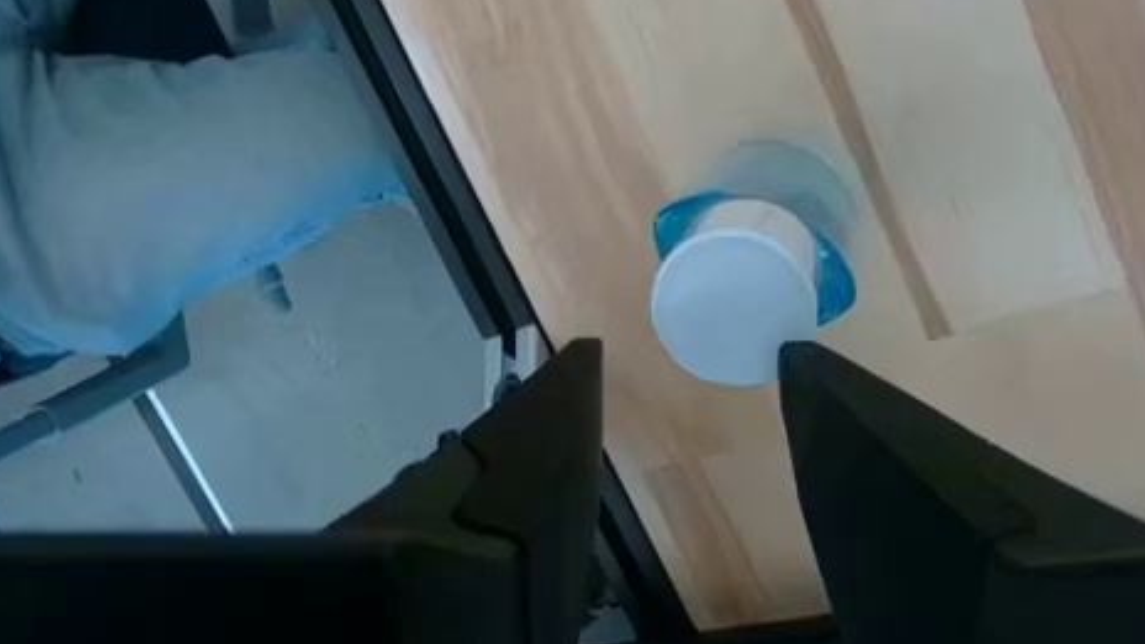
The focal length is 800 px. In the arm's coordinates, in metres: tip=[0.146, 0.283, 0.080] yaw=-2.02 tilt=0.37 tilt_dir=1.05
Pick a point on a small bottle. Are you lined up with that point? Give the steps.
Small bottle: pixel (734, 289)
Spot straight below the gripper: (724, 325)
Gap right in the image ≈ 0.001 m
Gap up in the image ≈ 0.006 m
Image right, in the arm's axes = (cos(yaw), sin(yaw)) = (cos(-2.02), sin(-2.02)) = (-0.434, -0.901)
Image up, in the arm's axes = (-sin(yaw), cos(yaw)) = (0.901, -0.434)
Move = gap right · image right + gap up · image up = 0.001 · (-0.434, -0.901) + 0.006 · (0.901, -0.434) = (0.005, -0.004) m
New position = tip + move = (0.146, 0.283) + (0.005, -0.004) = (0.151, 0.279) m
Distance to move = √(0.005² + (-0.004)²) = 0.006 m
Lined up (within 0.02 m)? 0.006 < 0.02, so yes
